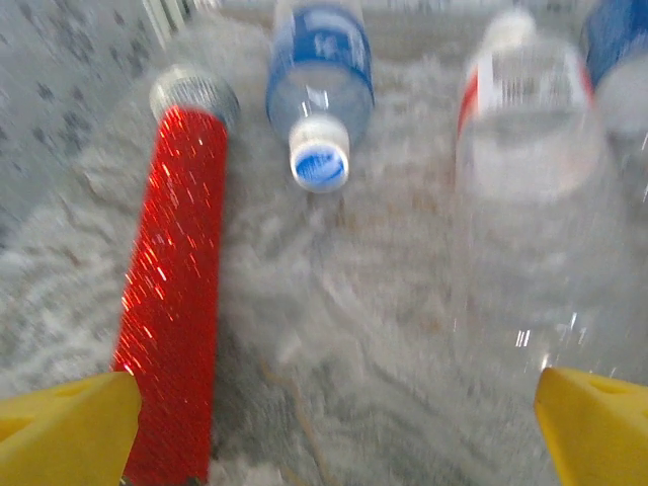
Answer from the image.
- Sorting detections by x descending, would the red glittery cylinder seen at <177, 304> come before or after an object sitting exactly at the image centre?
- After.
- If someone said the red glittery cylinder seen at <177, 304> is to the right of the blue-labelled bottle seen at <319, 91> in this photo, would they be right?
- No.
